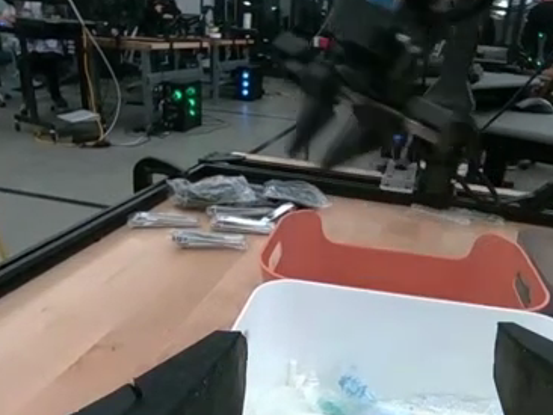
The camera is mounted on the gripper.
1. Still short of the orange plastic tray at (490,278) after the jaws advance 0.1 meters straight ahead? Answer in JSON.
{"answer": true}
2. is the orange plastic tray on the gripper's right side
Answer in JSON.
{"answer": true}
